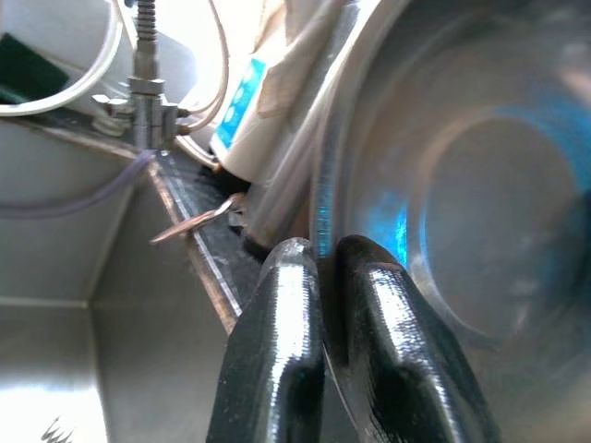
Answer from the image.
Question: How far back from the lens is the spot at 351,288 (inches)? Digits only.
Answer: 3

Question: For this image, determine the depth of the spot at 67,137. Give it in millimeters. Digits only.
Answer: 370

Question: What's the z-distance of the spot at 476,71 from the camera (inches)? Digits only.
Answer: 5

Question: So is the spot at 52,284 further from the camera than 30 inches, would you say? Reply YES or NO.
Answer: NO

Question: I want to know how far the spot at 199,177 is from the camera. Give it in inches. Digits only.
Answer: 17

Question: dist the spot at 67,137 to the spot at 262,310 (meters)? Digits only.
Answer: 0.39

